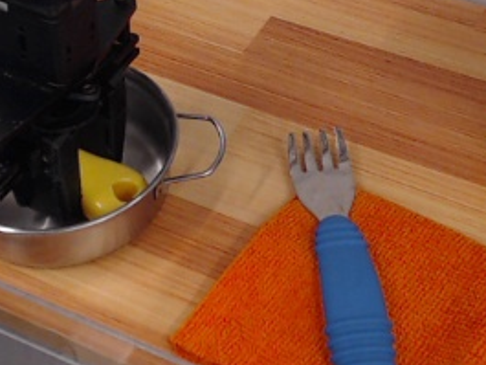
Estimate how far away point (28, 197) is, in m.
0.446
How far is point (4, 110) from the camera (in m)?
0.397
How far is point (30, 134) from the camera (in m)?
0.408
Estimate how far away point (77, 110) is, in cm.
43.7
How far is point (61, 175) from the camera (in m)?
0.418
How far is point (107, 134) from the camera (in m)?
0.455
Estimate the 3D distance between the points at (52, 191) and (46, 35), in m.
0.064
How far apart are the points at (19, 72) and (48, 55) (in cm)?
1.8
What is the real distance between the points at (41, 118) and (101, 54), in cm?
3.6
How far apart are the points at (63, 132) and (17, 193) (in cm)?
4.4
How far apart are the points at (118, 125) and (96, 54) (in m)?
0.042
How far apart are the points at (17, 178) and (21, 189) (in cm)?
3.6
